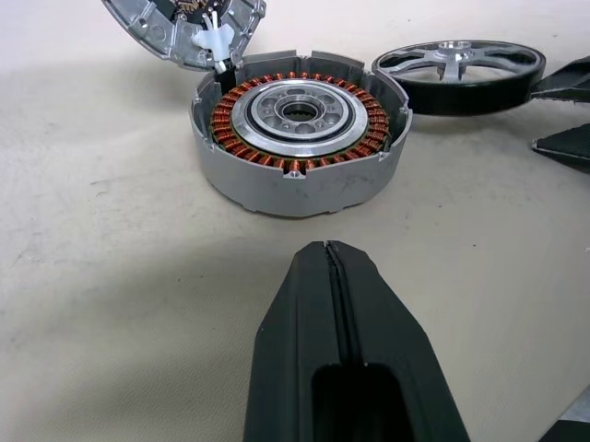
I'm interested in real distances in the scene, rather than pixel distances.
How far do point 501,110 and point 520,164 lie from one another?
0.091ft

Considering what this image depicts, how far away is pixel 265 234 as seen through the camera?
14.3cm

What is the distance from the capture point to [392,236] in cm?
14.4

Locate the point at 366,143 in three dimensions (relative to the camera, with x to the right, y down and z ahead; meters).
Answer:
(0.029, -0.032, 0.149)

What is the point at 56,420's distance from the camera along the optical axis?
0.319 feet

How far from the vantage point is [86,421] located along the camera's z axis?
9.7 centimetres

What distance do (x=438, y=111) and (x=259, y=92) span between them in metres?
0.086

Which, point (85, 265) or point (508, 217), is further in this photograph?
point (508, 217)

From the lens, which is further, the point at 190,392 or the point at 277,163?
the point at 277,163

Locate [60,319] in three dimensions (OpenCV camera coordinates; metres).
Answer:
(-0.075, 0.032, 0.116)

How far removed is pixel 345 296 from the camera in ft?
0.233

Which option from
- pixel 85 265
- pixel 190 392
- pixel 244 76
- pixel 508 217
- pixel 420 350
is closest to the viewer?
pixel 420 350

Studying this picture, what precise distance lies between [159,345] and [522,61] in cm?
21.6

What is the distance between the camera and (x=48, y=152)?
6.62 inches

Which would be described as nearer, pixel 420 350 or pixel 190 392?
pixel 420 350

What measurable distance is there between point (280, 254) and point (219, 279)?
0.024 metres

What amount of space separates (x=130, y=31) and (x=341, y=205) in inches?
4.02

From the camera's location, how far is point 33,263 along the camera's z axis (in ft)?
0.423

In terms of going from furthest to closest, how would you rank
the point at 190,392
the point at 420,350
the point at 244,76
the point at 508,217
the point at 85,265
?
the point at 244,76
the point at 508,217
the point at 85,265
the point at 190,392
the point at 420,350

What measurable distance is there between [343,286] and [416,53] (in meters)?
0.181

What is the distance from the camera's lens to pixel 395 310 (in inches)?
2.73

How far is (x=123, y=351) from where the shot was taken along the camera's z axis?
0.361 ft

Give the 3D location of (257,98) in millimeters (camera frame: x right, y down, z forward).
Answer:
(-17, -55, 163)
